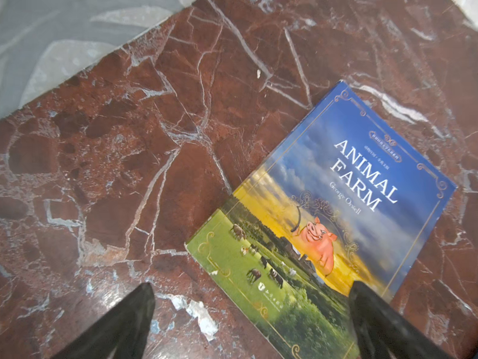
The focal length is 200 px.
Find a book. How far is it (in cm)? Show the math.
Position in the image: (328, 220)
Edges: (251, 321), (412, 147)
Span in the image = √((412 − 251)² + (321 − 147)²) = 237 px
Physical span ≈ 21.3 cm
Depth = focal length × physical span / span in the image = 200 × 21.3 / 237 = 18.0 cm
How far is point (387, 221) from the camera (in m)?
0.18
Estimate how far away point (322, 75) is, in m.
0.22
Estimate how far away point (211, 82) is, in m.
0.20
